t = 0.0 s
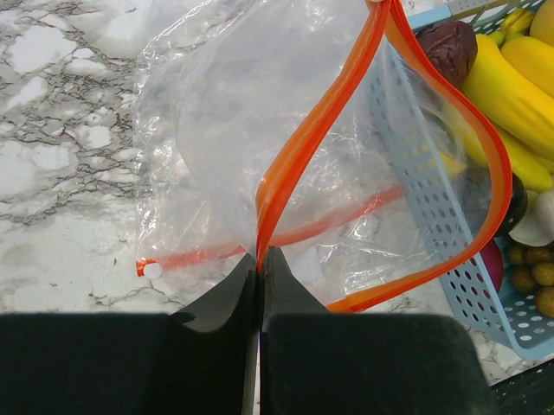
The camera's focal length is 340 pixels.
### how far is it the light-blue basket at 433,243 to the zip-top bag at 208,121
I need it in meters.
Around 0.252 metres.

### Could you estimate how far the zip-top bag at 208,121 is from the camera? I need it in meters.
Around 0.329 metres.

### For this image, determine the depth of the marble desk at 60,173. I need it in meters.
Around 0.306 metres.

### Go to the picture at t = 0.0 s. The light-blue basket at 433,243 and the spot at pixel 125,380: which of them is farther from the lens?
The light-blue basket at 433,243.

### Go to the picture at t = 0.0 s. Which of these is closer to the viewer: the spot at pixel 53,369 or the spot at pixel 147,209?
The spot at pixel 53,369.

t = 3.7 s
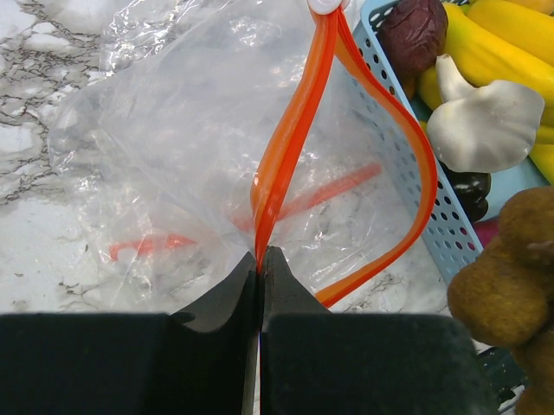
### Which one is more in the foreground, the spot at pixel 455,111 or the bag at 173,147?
The spot at pixel 455,111.

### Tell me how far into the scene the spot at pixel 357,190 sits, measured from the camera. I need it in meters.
Around 0.345 metres.

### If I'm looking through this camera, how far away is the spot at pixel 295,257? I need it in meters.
Around 0.327 metres.

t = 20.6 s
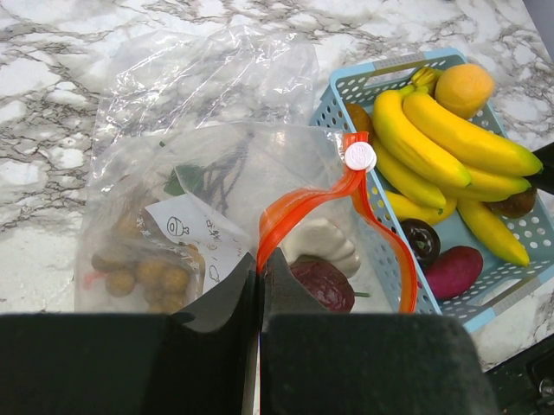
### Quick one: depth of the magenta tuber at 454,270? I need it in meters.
Around 0.382 metres.

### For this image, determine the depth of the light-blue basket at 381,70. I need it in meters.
Around 0.378 metres.

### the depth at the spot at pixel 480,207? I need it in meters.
Around 0.430 metres.

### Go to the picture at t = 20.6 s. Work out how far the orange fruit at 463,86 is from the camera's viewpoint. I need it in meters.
Around 0.378 metres.

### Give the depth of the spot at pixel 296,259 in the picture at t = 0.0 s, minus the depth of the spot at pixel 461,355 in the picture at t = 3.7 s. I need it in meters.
0.299 metres.

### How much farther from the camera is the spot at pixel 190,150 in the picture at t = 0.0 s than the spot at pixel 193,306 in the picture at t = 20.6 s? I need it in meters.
0.242 metres.

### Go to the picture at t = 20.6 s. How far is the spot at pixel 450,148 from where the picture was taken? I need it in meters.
Around 0.346 metres.

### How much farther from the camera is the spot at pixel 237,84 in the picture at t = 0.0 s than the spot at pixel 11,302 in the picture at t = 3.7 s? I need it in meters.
0.060 metres.

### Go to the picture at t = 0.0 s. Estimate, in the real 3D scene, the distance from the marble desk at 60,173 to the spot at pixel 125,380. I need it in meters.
Around 0.338 metres.

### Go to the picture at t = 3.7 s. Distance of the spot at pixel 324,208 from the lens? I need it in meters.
Around 0.336 metres.

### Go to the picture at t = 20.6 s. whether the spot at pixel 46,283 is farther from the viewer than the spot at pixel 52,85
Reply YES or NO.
NO.

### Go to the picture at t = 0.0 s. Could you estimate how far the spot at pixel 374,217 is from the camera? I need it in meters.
Around 0.345 metres.

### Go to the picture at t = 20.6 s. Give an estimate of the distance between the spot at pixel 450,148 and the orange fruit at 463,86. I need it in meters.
Around 0.087 metres.

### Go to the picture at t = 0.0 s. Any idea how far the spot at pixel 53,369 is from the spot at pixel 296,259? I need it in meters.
Around 0.304 metres.

